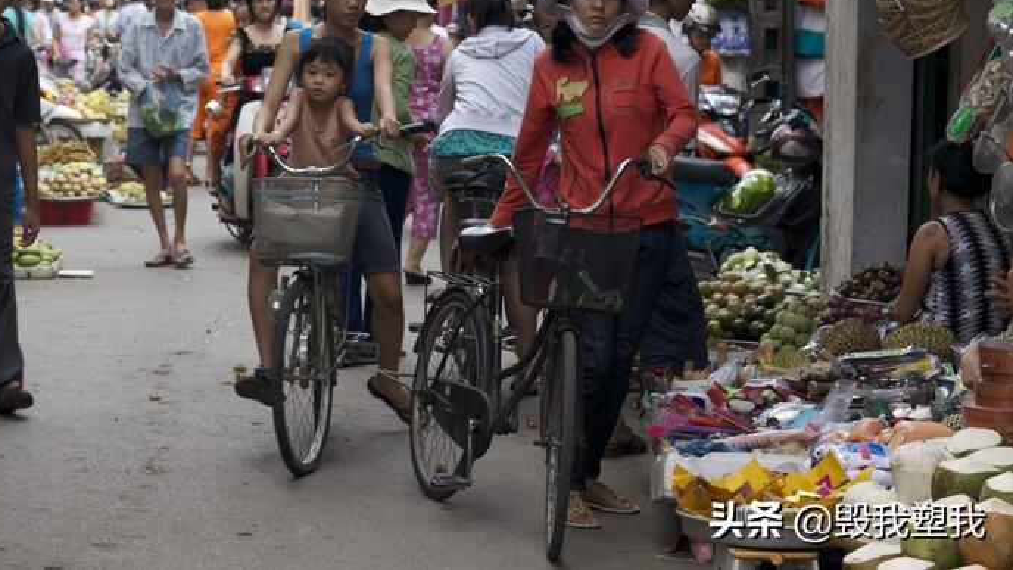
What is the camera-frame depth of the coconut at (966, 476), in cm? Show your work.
Opposite edges: (933, 474), (999, 473)
True size parallel to the image plane ≈ 17.7 cm
Apparent size = sqrt((999 - 933)^2 + (474 - 473)^2) = 66 px
Focal length ≈ 1870 px
Distance from the camera = focal length * true size / apparent size = 1870 * 17.7 / 66 = 501.5 cm
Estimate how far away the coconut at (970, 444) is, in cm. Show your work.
Opposite edges: (945, 450), (999, 434)
True size parallel to the image plane ≈ 15.9 cm
Apparent size = sqrt((999 - 945)^2 + (450 - 434)^2) = 56 px
Distance from the camera = focal length * true size / apparent size = 1870 * 15.9 / 56 = 530.9 cm
